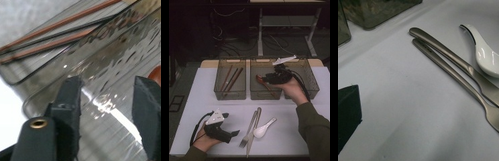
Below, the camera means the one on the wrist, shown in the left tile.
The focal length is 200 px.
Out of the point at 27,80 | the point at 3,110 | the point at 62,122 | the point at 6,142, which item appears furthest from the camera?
the point at 3,110

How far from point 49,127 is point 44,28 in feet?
0.985

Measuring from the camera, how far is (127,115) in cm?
23.0

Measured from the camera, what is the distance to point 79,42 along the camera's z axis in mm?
204

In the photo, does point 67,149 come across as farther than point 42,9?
No

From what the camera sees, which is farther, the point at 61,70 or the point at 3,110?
the point at 3,110

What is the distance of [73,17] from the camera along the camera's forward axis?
33.5 centimetres

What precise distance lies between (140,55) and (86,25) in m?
0.109

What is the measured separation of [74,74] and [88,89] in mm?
38

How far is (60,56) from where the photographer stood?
0.651 ft

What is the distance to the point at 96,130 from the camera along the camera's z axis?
0.226m

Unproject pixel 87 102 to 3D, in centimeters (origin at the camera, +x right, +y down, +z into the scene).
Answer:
(0.9, 2.7, 24.9)

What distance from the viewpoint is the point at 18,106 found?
0.261m

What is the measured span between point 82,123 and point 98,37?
100 mm

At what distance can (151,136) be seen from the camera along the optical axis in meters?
0.079

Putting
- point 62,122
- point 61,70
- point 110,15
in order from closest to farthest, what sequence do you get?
1. point 62,122
2. point 61,70
3. point 110,15

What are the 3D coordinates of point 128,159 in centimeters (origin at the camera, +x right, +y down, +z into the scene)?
(4.9, 8.1, 20.2)

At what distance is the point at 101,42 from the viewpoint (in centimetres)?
22.4

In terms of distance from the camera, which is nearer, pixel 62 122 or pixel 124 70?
pixel 62 122

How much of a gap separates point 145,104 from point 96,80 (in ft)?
0.541

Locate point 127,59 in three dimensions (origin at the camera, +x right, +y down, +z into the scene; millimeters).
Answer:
(61, -27, 254)

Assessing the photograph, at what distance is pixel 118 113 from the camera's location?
23.4 cm

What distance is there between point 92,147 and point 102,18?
0.685 ft
